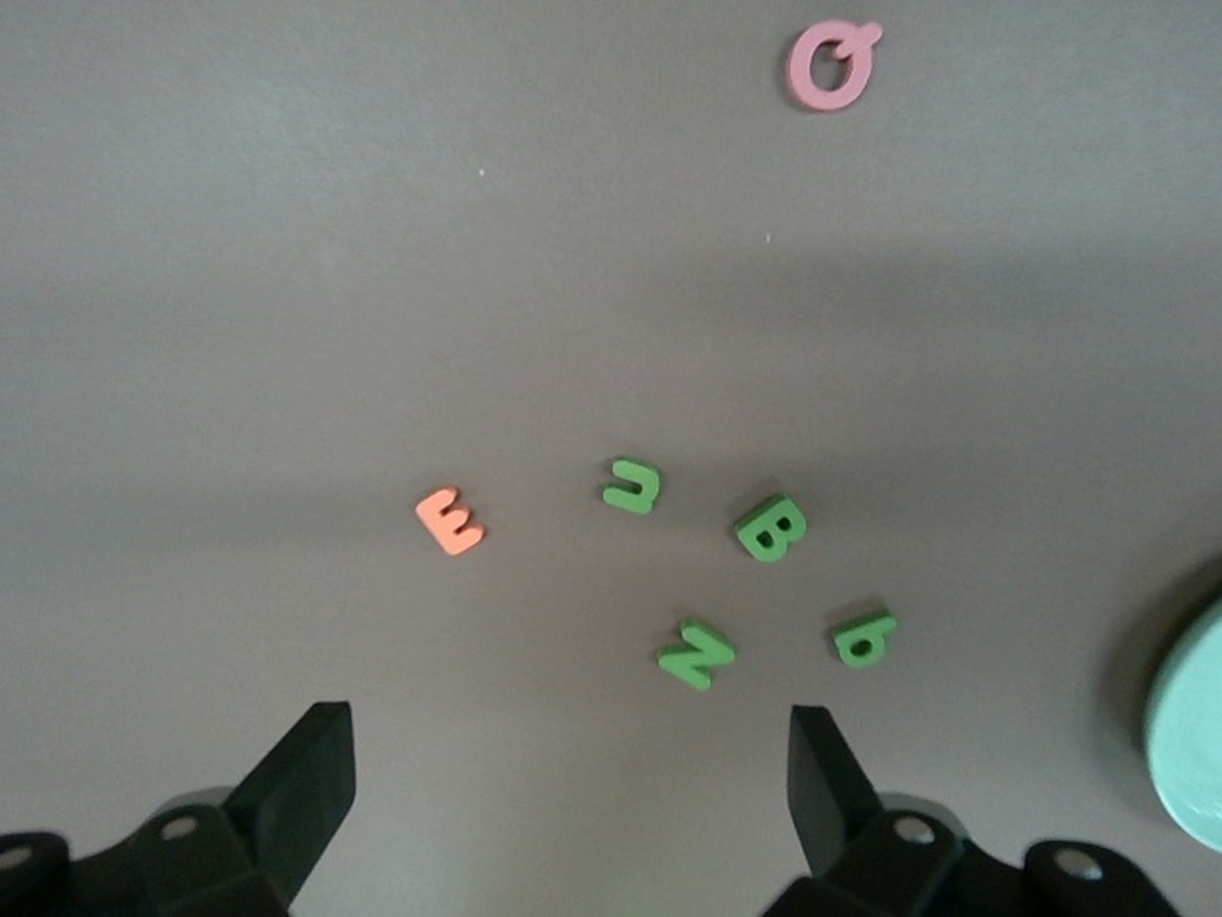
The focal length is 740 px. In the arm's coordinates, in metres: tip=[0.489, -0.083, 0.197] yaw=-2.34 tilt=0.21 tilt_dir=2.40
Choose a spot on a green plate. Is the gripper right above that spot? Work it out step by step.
Green plate: at (1186, 698)
Spot straight below the gripper: (592, 469)
Error right in the picture: about 0.321 m
Error up in the picture: about -0.140 m
Picture right, in the arm's axes = (cos(yaw), sin(yaw)) = (cos(-2.34), sin(-2.34)) = (-0.696, -0.718)
Picture up, in the arm's axes = (-sin(yaw), cos(yaw)) = (0.718, -0.696)
Move = error right * picture right + error up * picture up = 0.321 * (-0.696, -0.718) + (-0.140) * (0.718, -0.696) = (-0.324, -0.133) m
New position = tip + move = (0.489, -0.083) + (-0.324, -0.133) = (0.165, -0.216) m
Distance to move = sqrt((-0.324)^2 + (-0.133)^2) = 0.350 m
Lined up (within 0.02 m)? 0.350 >= 0.02, so no
